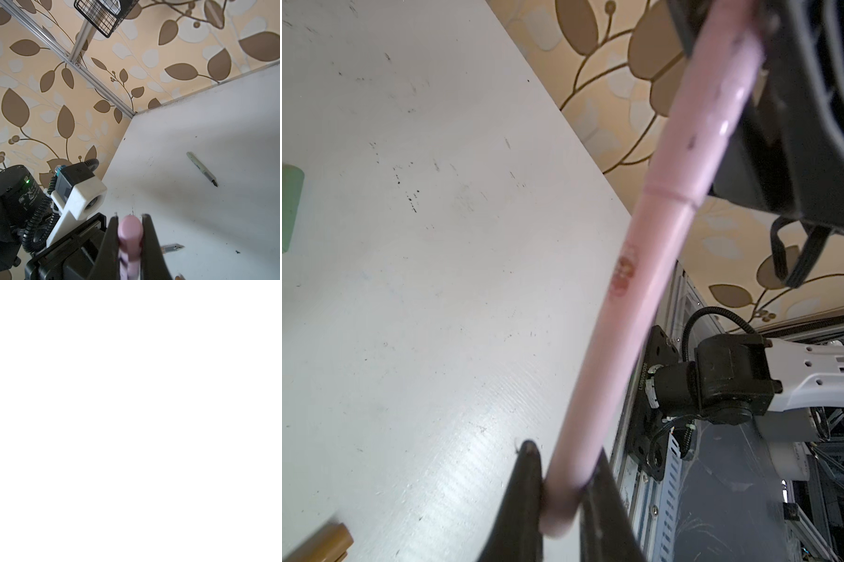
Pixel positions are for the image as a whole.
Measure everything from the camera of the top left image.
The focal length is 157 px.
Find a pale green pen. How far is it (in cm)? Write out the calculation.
Pixel: (201, 168)
Endpoints: (187, 152), (218, 185)
Size in the image = sqrt((218 - 187)^2 + (185 - 152)^2) = 45 px
Actual size: about 11.4 cm
Distance = focal length * actual size / size in the image = 157 * 11.4 / 45 = 39.8 cm
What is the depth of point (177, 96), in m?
0.66
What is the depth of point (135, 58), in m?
0.60
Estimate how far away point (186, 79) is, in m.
0.56
